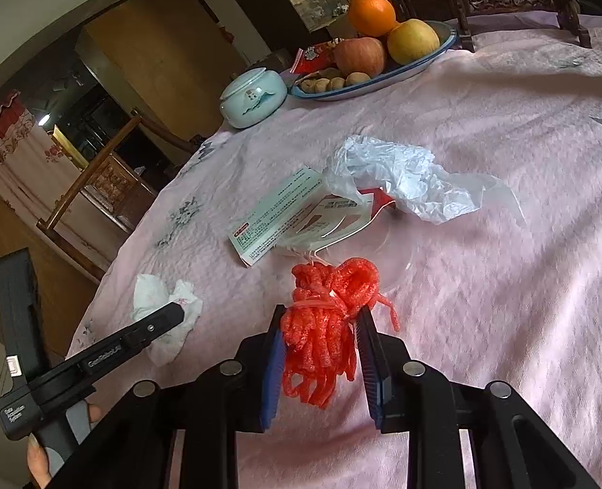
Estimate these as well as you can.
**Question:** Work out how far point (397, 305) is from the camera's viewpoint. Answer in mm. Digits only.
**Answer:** 157

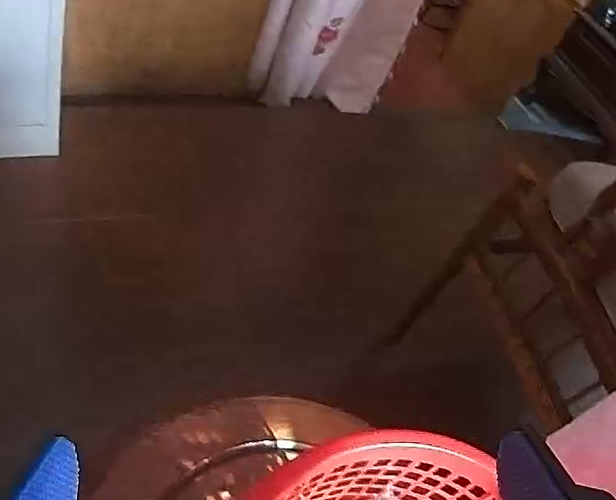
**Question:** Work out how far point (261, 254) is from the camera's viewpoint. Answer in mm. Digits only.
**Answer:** 1106

